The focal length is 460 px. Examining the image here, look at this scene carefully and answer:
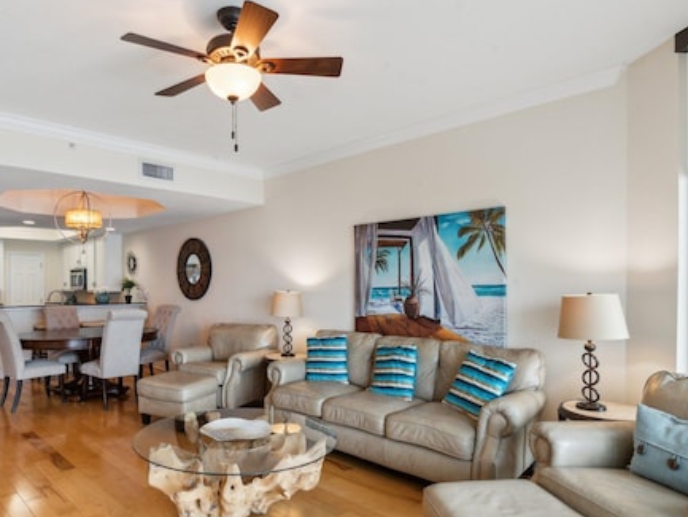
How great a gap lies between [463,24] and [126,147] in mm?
2972

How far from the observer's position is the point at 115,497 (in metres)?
2.53

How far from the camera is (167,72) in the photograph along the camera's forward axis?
2793 mm

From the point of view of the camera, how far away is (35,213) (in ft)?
18.1

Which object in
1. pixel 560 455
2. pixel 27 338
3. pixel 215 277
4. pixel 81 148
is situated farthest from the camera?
pixel 215 277

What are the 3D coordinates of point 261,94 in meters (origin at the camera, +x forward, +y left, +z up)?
(2.54, 0.47, 0.89)

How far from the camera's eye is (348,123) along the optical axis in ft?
12.9

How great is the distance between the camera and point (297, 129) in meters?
4.01

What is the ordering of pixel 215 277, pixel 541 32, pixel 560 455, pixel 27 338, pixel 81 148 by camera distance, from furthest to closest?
pixel 215 277
pixel 27 338
pixel 81 148
pixel 541 32
pixel 560 455

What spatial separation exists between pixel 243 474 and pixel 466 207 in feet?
8.56

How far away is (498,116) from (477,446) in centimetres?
235

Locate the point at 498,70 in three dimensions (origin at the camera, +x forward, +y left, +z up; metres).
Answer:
(3.12, -0.93, 1.17)

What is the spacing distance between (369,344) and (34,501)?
2.64 meters

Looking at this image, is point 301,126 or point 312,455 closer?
point 312,455

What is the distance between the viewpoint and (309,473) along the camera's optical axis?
8.58 ft

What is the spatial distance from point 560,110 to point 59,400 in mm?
5402

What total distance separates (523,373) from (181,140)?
3347 millimetres

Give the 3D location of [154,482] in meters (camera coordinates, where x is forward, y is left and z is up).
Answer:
(2.35, 1.05, -1.24)

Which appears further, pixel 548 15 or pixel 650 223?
pixel 650 223

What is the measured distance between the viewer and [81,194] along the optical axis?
5844mm

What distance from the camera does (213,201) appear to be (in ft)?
16.5

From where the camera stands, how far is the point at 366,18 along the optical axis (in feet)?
7.89
